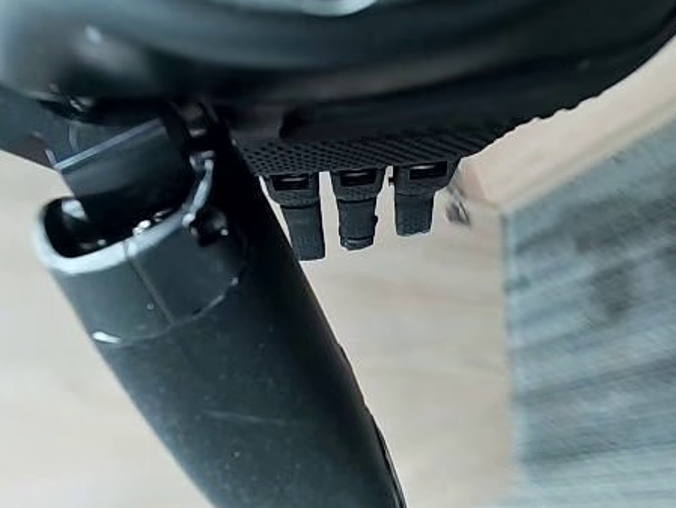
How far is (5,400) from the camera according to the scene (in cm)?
25.9

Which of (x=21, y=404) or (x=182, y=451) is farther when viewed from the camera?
(x=21, y=404)

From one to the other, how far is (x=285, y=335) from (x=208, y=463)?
24mm

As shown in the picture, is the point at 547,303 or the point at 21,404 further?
the point at 547,303

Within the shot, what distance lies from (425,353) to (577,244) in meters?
0.29

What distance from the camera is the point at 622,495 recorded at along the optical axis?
1.900 ft

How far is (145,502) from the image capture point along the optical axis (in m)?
0.30

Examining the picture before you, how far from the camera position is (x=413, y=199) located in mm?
152

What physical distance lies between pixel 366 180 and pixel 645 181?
0.62 metres

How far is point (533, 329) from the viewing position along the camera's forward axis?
26.96 inches

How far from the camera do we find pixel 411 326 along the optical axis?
20.25 inches

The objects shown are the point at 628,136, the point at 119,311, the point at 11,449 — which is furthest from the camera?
the point at 628,136

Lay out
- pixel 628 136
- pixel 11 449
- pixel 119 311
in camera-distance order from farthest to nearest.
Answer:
1. pixel 628 136
2. pixel 11 449
3. pixel 119 311

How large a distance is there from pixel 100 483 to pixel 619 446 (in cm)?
60.2

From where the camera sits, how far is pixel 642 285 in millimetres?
598

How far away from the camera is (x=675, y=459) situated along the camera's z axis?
54.8 centimetres

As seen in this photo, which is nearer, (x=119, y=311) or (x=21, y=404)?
(x=119, y=311)

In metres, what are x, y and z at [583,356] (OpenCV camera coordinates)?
(0.326, 0.138, 0.633)

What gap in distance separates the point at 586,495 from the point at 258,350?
708 mm

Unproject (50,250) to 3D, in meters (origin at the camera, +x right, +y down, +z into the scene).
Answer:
(-0.036, 0.000, 0.055)

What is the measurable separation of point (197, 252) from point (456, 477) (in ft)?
1.90

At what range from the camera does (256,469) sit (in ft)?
0.22

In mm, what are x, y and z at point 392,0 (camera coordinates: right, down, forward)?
(5, -25, 47)
